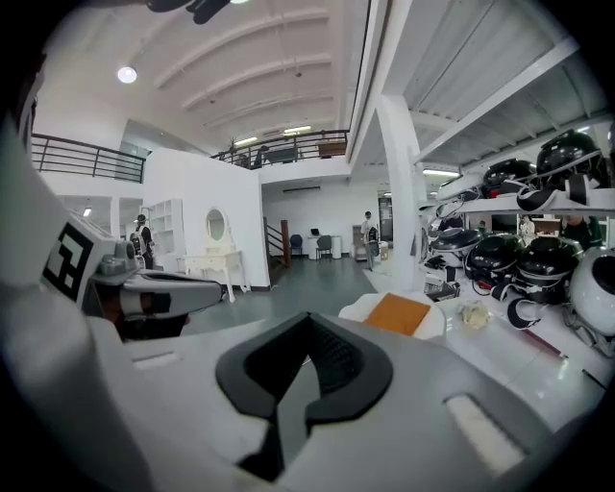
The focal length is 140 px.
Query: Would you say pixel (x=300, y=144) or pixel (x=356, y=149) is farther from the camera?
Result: Pixel (x=300, y=144).
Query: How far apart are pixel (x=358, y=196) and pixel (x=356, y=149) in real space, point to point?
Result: Approx. 2.11 metres.
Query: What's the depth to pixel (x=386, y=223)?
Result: Approx. 4.53 metres.
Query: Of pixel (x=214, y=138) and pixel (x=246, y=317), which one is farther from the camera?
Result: Pixel (x=214, y=138).
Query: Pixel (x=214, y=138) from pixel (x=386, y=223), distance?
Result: Approx. 7.55 metres.
